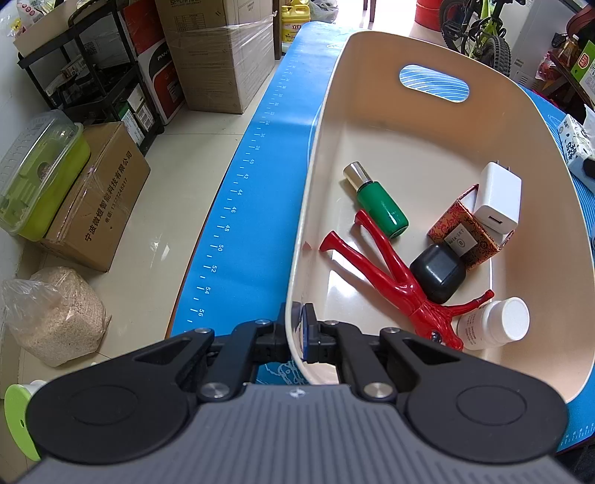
**Question:** With the gripper opened to 40 mm, will the green bottle @ (x=379, y=203) fit between the fingers?
**Answer:** Yep

**Question:** Distance from camera: which is greater, the green bottle @ (x=379, y=203) or the white charger?
**Answer:** The green bottle

**Question:** what's the real distance the white charger @ (x=498, y=199) to the white pill bottle @ (x=495, y=324)
I need it in millimeters.
**Answer:** 90 mm

**Question:** depth of the black case
I need it in millimeters.
**Answer:** 200 mm

